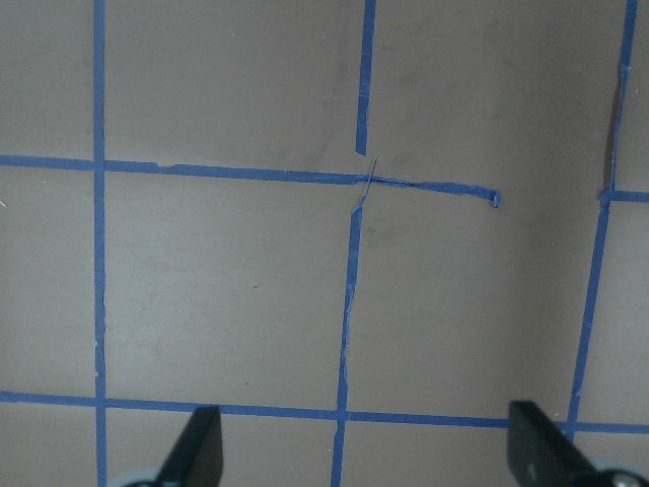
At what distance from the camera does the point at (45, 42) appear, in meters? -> Approximately 0.421m.
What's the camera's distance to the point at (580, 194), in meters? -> Approximately 0.445m.
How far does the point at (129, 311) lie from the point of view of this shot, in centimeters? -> Approximately 45.9cm.
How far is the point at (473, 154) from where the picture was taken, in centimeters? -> Approximately 43.8cm.
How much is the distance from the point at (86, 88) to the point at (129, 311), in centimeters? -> Approximately 21.1cm.
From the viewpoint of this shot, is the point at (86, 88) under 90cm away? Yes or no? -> Yes.
